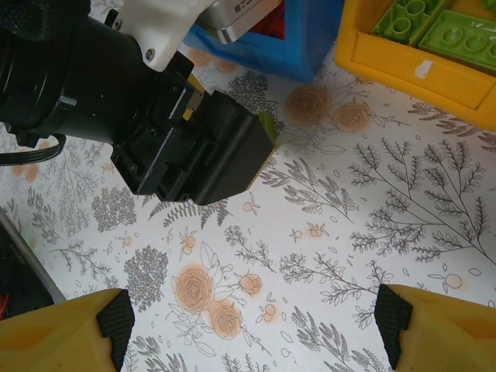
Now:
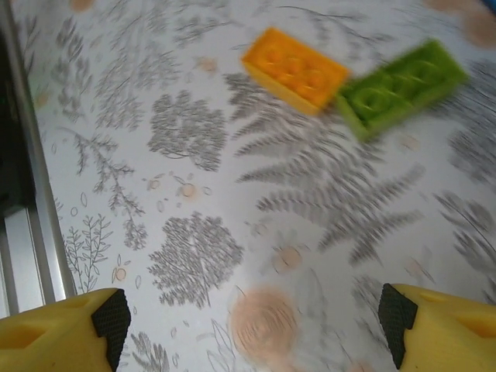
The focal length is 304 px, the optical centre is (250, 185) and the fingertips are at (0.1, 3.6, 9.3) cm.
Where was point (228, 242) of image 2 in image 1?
[158, 255]
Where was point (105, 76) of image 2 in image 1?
[61, 207]
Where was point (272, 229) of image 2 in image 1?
[175, 233]
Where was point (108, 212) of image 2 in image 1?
[93, 281]
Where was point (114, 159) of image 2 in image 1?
[84, 250]
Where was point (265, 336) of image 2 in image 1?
[197, 293]
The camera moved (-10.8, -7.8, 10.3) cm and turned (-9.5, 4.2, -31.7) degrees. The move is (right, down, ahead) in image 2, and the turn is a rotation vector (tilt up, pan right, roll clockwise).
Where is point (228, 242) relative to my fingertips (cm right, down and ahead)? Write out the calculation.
Match in image 1: (158, 255)
Lens distortion: small
With the camera's turn undone = (158, 255) rotated by (9.5, -4.2, 31.7) degrees = (125, 142)
Parallax in x = 125 - 228 = -103 px
Pixels from centre = 125 - 250 = -125 px
Depth = (focal length × move right - pixels from centre × move ahead) / parallax = (304 × (-10.8) - (-125) × 10.3) / (-103) = (-3283.2 - (-1287.5)) / (-103) = -1995.7 / (-103) = 19.4 cm
Right of the camera = (x - centre x) × depth / focal length = (228 - 250) × 19.4 / 304 = -1.4 cm
Down from the camera = (y - centre y) × depth / focal length = (242 - 185) × 19.4 / 304 = 3.6 cm
From the fingertips = (right, down, depth) - fingertips = (-1.4, 3.6, 19.4) - (0.1, 3.6, 9.3) = (-1.5, 0.0, 10.1) cm
Between the fingers? no
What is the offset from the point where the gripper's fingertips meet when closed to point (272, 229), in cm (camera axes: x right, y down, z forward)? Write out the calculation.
Match in image 1: (175, 233)
Lens distortion: small
With the camera's turn undone = (175, 233) rotated by (9.5, -4.2, 31.7) degrees = (151, 132)
Parallax in x = 151 - 272 = -121 px
Pixels from centre = 151 - 250 = -99 px
Depth = (focal length × move right - pixels from centre × move ahead) / parallax = (304 × (-10.8) - (-99) × 10.3) / (-121) = (-3283.2 - (-1019.7)) / (-121) = -2263.5 / (-121) = 18.7 cm
Right of the camera = (x - centre x) × depth / focal length = (272 - 250) × 18.7 / 304 = 1.4 cm
Down from the camera = (y - centre y) × depth / focal length = (229 - 185) × 18.7 / 304 = 2.7 cm
From the fingertips = (right, down, depth) - fingertips = (1.4, 2.7, 18.7) - (0.1, 3.6, 9.3) = (1.3, -0.9, 9.4) cm
Between the fingers? no
